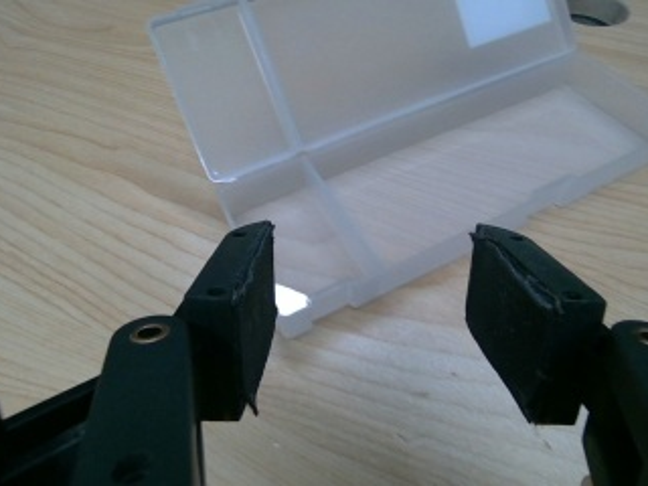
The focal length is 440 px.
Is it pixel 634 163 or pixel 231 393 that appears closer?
pixel 231 393

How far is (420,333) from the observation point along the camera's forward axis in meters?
0.169

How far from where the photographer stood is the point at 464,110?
0.754 ft

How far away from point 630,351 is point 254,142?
18.7 cm

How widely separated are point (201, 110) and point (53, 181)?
3.34 inches

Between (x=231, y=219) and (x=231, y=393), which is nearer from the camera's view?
(x=231, y=393)

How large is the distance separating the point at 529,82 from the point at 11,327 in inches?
10.82

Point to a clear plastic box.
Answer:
[393,132]

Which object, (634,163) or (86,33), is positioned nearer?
(634,163)

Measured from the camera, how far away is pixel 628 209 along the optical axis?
0.196 metres

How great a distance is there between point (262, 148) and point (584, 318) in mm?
176

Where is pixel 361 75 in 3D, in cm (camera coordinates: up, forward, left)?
(8.0, 21.1, -1.8)

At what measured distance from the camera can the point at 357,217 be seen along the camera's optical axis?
0.202 m

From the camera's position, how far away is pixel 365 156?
218 millimetres

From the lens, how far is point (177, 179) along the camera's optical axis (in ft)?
0.727

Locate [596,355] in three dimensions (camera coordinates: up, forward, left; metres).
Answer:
(-0.019, 0.072, -0.045)

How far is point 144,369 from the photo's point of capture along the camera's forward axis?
6.2cm

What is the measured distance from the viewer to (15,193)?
8.74 inches
